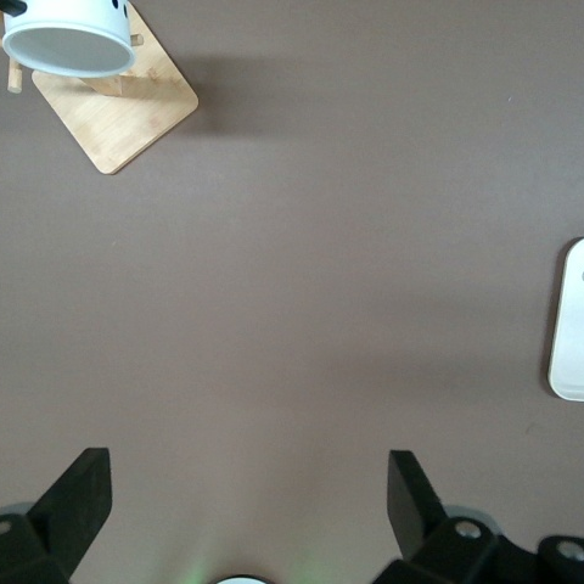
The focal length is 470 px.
How long is a straight line from the fingertips to the cup at pixel [69, 44]? Report lengths in millimetres. Answer: 350 mm
